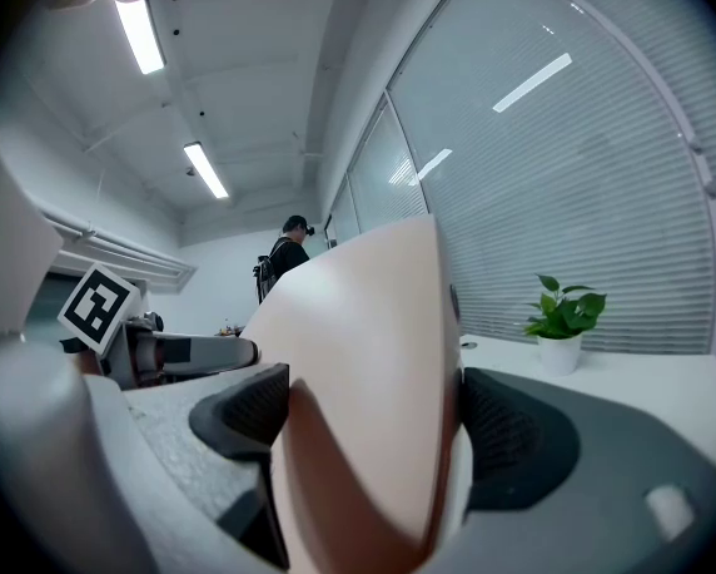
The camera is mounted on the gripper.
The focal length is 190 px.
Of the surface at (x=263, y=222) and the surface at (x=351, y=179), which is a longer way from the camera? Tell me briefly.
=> Probably the surface at (x=263, y=222).
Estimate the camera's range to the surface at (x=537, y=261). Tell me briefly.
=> The depth is 0.498 m.
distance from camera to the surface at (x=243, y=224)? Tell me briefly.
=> Depth: 3.628 m.
